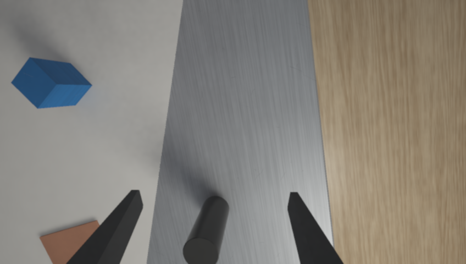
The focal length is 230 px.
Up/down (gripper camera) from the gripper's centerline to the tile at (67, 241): down
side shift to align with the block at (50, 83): 0.143 meters left
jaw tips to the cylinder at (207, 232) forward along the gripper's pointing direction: 0.010 meters
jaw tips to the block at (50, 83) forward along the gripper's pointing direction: 0.079 meters
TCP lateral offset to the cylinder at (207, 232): 0.009 meters left
